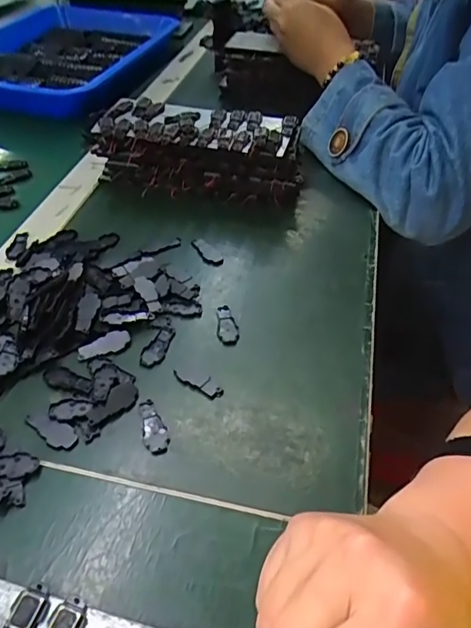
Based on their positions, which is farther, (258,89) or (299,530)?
(258,89)

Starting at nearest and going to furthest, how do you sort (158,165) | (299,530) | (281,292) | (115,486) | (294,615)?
(294,615), (299,530), (115,486), (281,292), (158,165)

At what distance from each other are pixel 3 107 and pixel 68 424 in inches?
21.70

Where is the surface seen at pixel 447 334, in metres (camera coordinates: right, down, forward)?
(0.304, 0.029, 0.723)

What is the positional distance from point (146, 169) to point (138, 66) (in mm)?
287

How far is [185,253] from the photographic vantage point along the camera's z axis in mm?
462

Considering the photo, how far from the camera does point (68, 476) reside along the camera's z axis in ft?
1.003

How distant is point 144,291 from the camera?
0.410 metres

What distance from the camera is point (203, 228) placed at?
1.649 ft

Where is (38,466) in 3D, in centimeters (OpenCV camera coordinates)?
(-12.0, 9.3, 30.6)

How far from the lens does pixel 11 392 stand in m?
0.349

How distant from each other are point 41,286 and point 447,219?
373 mm

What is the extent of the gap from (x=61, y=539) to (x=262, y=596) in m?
0.127

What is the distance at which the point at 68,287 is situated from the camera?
1.371 ft

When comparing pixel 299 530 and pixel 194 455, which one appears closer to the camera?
pixel 299 530

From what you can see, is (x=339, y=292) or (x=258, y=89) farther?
(x=258, y=89)

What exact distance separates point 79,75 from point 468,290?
24.13 inches

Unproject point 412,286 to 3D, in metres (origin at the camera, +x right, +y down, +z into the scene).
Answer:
(0.232, -0.036, 0.662)

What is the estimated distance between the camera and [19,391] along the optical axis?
13.70 inches

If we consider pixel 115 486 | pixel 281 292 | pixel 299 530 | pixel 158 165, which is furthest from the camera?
pixel 158 165

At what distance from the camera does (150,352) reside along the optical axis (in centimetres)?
37.4

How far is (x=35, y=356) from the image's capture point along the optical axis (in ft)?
1.192

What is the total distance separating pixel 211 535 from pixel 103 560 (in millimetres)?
59
